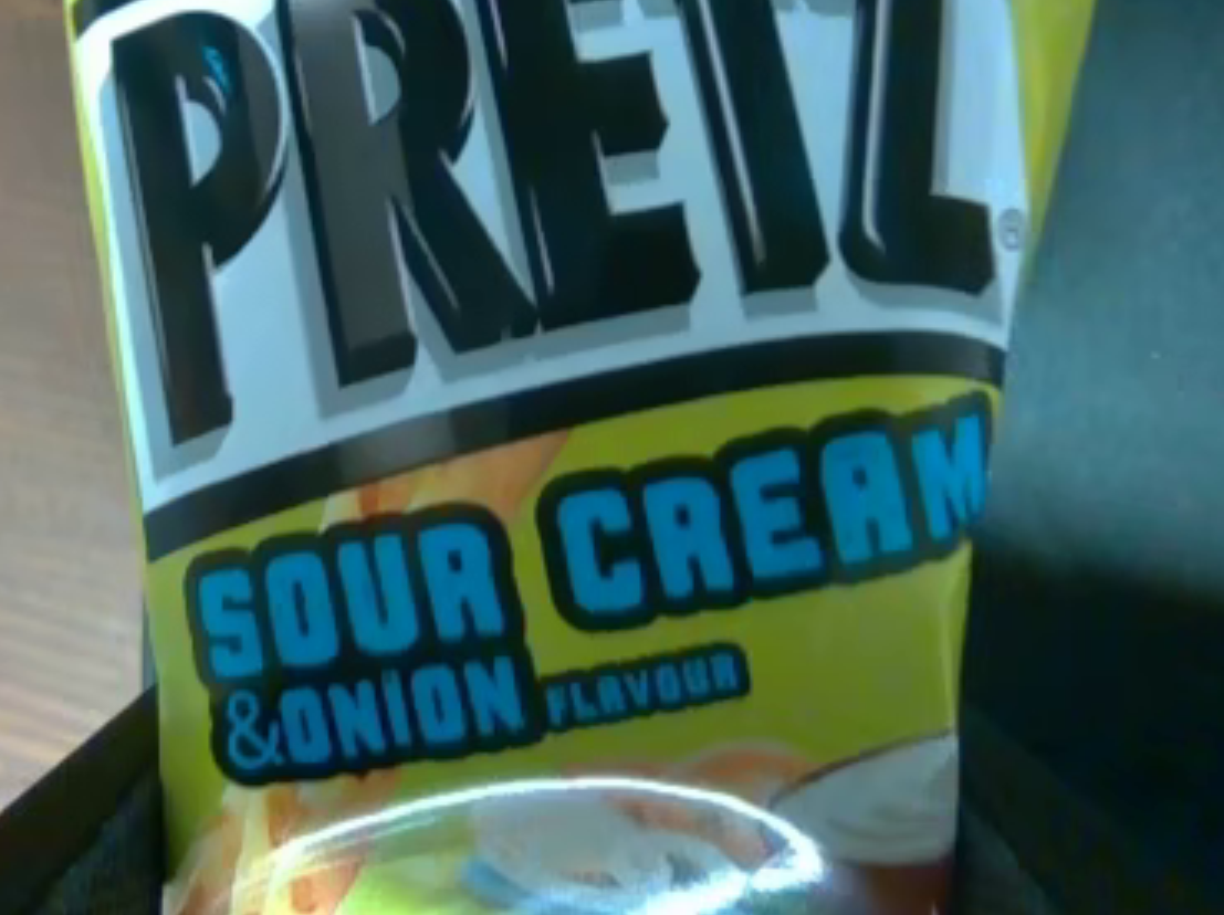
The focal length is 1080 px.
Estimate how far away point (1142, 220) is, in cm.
17.1
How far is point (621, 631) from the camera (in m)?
0.06
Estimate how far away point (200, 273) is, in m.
0.07
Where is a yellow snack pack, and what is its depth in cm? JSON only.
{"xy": [575, 38], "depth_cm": 6.2}
